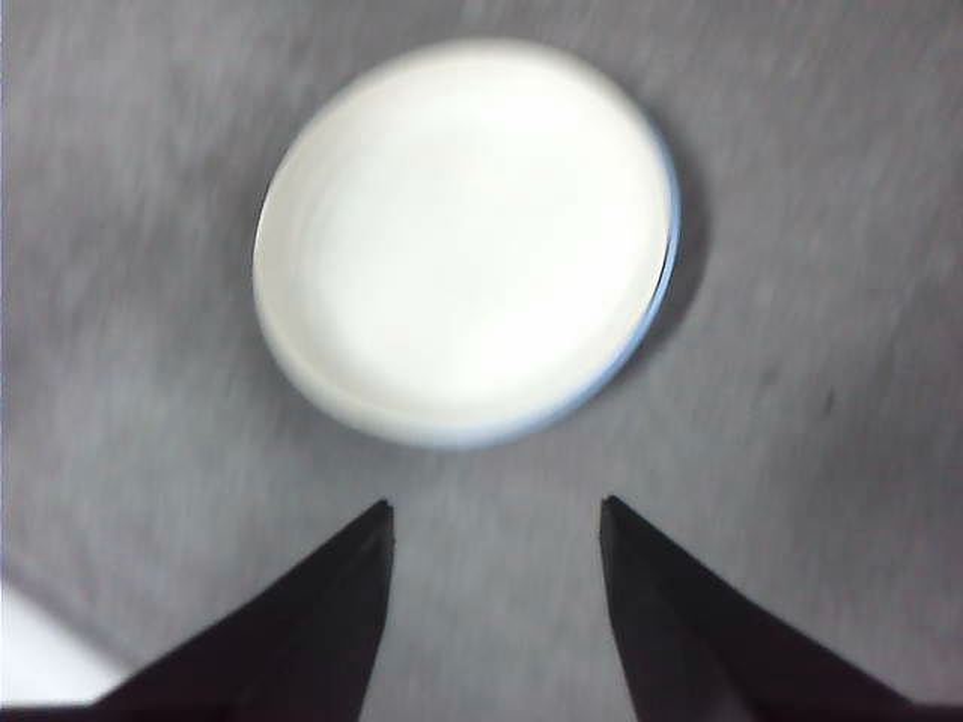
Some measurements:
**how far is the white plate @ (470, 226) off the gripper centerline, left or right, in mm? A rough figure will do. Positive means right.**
-13

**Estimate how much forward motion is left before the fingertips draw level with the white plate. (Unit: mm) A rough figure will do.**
254

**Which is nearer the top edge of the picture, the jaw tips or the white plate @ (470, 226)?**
the white plate @ (470, 226)

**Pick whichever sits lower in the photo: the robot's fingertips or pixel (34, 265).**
the robot's fingertips

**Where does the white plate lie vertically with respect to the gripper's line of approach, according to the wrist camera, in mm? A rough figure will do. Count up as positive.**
8

